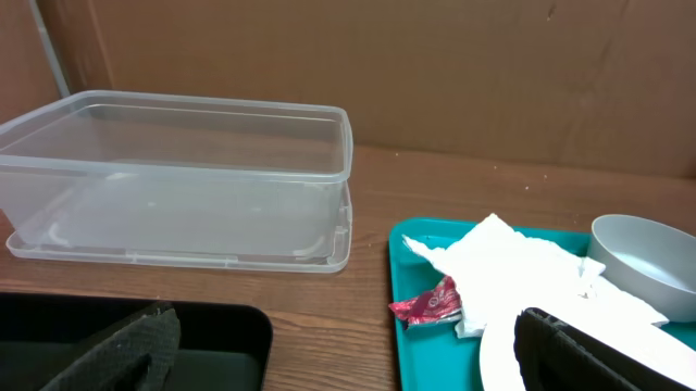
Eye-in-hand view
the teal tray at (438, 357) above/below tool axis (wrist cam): down by 15.7 cm
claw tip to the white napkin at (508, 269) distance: 28.4 cm
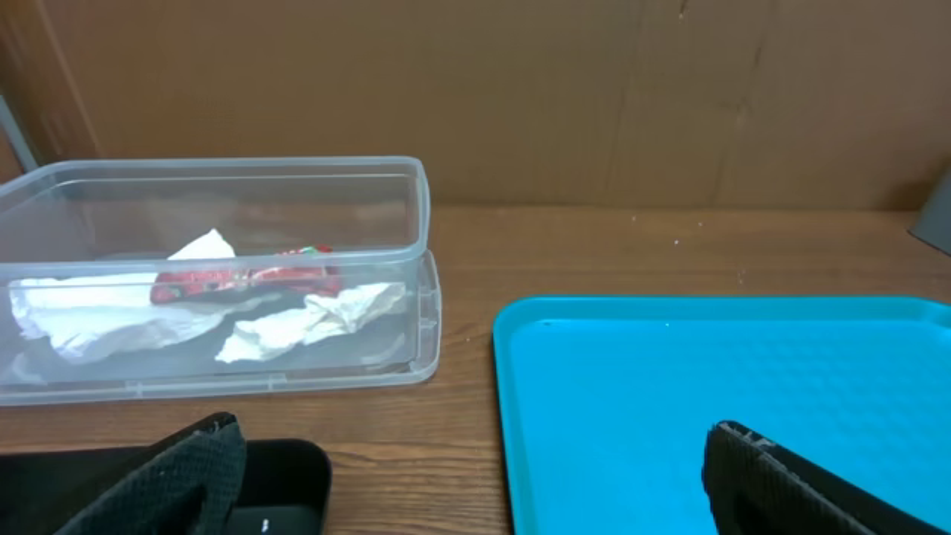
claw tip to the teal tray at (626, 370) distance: 28.2 cm
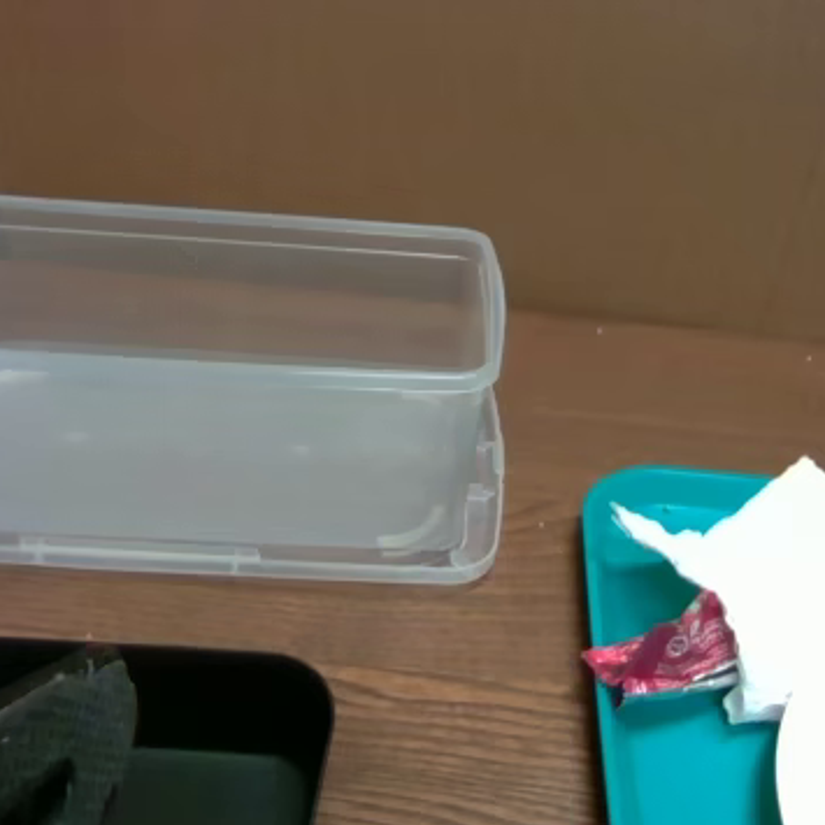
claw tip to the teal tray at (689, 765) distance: 20.7 cm
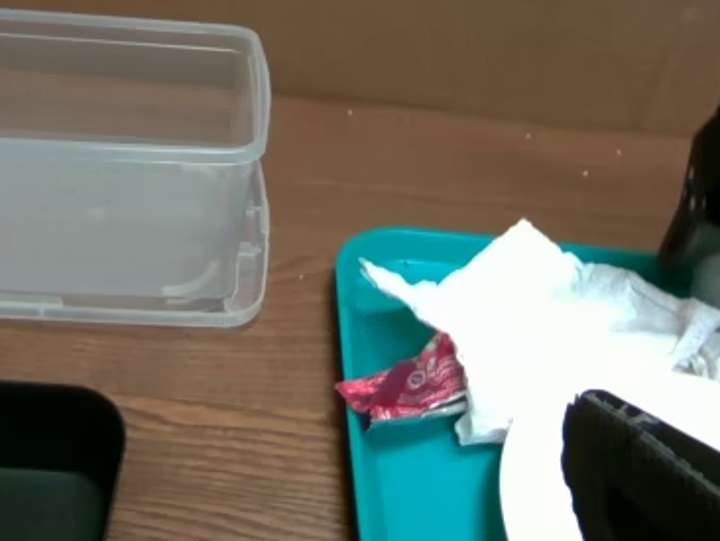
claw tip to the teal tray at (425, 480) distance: 20.7 cm
